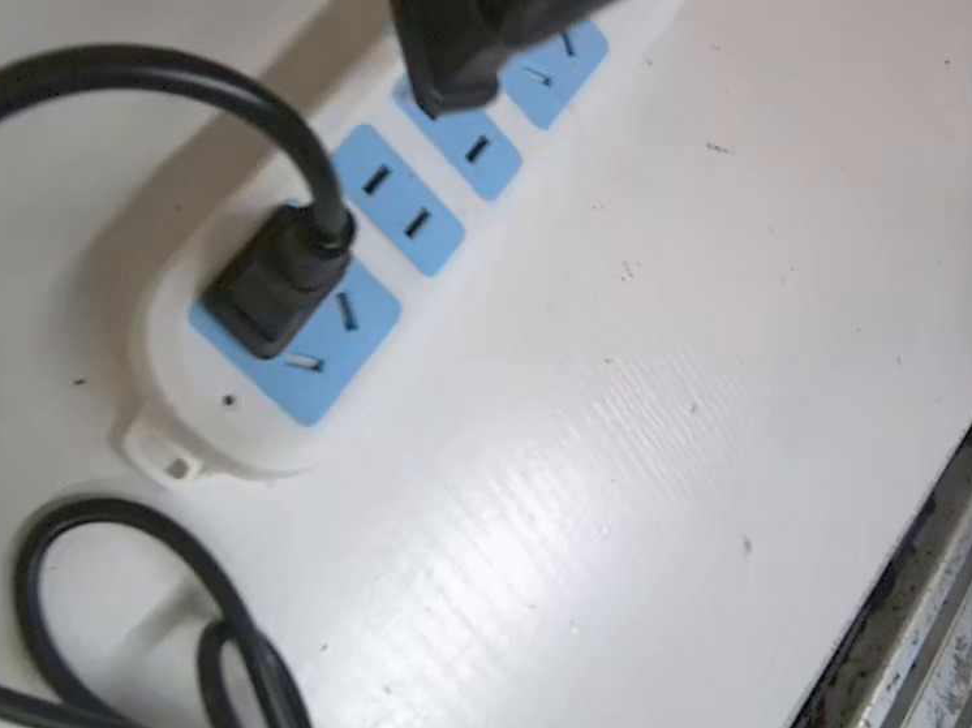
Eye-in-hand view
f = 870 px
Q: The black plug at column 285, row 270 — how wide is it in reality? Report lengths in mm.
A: 18 millimetres.
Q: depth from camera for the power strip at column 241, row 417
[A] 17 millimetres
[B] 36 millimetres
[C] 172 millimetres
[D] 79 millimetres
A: [C] 172 millimetres
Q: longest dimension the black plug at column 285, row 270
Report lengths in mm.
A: 27 millimetres.
